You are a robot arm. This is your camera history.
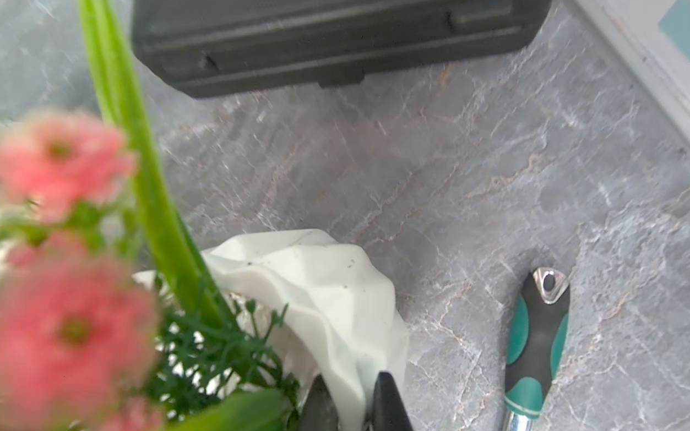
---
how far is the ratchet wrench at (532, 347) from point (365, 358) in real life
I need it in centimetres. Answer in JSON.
{"answer_cm": 11.8}
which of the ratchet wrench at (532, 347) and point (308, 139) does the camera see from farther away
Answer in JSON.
{"answer": "point (308, 139)"}
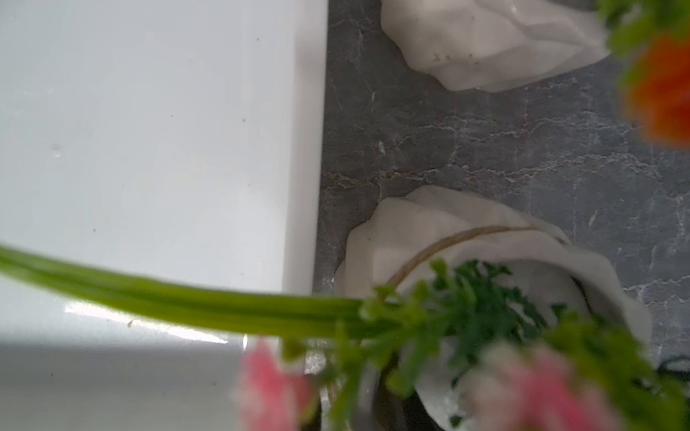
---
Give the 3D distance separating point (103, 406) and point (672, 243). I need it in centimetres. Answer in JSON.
{"answer_cm": 27.5}
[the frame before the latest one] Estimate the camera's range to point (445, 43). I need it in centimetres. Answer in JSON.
{"answer_cm": 19.1}
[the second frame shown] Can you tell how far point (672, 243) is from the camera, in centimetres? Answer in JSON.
{"answer_cm": 17.6}
